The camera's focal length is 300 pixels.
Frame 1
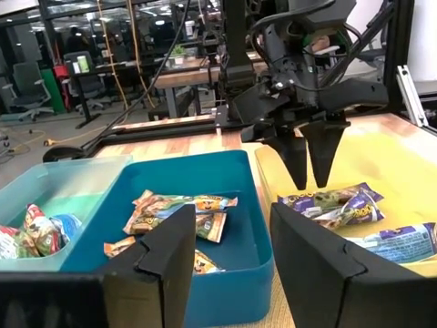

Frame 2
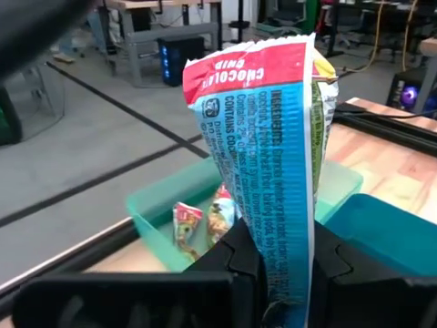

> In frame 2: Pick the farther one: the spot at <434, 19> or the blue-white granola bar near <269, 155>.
The spot at <434, 19>
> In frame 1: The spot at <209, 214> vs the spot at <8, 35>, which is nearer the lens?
The spot at <209, 214>
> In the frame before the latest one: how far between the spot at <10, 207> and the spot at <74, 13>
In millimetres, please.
About 4489 millimeters
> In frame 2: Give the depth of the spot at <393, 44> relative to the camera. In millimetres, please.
About 3492 millimeters
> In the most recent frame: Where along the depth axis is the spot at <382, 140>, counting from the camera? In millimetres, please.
About 584 millimeters
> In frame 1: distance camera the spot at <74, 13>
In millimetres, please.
About 4008 millimeters
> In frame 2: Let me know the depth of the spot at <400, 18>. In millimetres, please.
About 3216 millimeters
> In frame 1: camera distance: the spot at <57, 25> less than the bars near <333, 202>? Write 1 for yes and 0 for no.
0
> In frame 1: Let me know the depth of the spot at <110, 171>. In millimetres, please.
About 510 millimeters
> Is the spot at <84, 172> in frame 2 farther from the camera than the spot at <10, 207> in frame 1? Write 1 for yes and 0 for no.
1
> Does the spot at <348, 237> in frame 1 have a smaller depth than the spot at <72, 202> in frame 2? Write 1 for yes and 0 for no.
1
